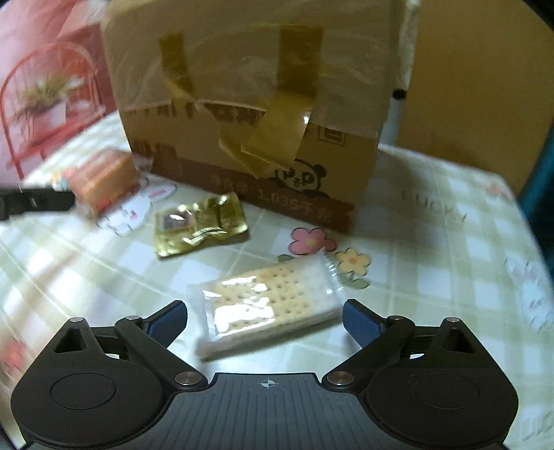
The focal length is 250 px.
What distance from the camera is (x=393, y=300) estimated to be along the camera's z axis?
0.626ft

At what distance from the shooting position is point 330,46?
0.415ft

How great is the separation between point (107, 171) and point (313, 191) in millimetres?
239

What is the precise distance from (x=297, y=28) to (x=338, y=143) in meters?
0.090

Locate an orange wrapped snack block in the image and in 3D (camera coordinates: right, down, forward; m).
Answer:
[100,178], at (-0.196, -0.074, 0.254)

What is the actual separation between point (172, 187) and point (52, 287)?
0.614ft

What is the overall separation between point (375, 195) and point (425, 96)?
34.6 cm

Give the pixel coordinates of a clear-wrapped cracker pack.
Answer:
(270,305)

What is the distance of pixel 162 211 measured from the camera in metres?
0.263

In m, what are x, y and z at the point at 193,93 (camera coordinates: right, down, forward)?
(-0.065, -0.131, 0.197)

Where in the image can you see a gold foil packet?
[201,225]

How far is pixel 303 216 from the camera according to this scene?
24.7cm

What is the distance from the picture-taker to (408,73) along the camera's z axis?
52.3 cm

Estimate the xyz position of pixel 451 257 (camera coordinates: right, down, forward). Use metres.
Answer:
(0.190, 0.016, 0.216)

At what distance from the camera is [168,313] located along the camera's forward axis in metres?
0.107

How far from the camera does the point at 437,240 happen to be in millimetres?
232

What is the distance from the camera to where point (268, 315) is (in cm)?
15.3

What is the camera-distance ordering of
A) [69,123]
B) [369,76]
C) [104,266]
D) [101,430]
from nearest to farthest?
[101,430] < [369,76] < [104,266] < [69,123]

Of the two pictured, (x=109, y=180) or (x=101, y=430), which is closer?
(x=101, y=430)

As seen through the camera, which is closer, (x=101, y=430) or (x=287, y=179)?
(x=101, y=430)
